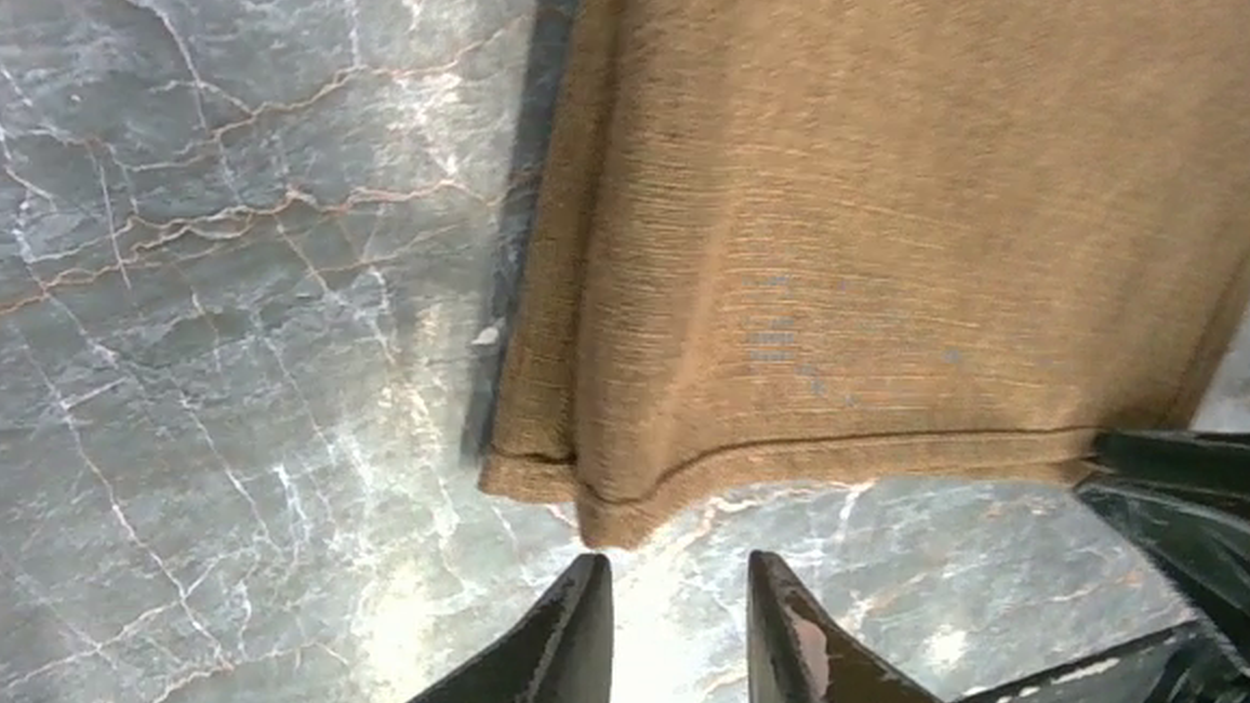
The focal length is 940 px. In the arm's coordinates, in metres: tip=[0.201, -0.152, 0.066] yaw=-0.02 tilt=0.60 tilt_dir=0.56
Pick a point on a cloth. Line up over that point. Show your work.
Cloth: at (937, 152)
Spot straight below the gripper: (549, 428)
Error right in the picture ≈ 0.096 m
Error up in the picture ≈ 0.041 m
Picture right, in the arm's axes = (cos(yaw), sin(yaw)) = (cos(-0.02), sin(-0.02)) = (1.000, -0.020)
Picture up, in the arm's axes = (-sin(yaw), cos(yaw)) = (0.020, 1.000)
Move = error right * picture right + error up * picture up = 0.096 * (1.000, -0.020) + 0.041 * (0.020, 1.000) = (0.097, 0.039) m
New position = tip + move = (0.201, -0.152) + (0.097, 0.039) = (0.298, -0.113) m
Length of the move = sqrt(0.097^2 + 0.039^2) = 0.105 m
Already lined up (within 0.02 m)? 0.105 >= 0.02, so no
